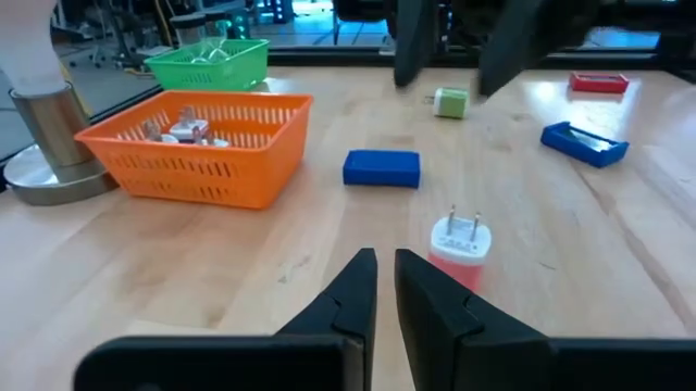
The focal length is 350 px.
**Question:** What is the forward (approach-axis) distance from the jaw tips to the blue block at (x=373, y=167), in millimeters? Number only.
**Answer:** 177

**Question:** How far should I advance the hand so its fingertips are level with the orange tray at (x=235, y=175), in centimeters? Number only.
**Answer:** 13.7

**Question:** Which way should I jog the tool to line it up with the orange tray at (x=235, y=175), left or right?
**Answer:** left

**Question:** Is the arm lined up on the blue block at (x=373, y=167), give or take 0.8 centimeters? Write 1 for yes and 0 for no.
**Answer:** 0

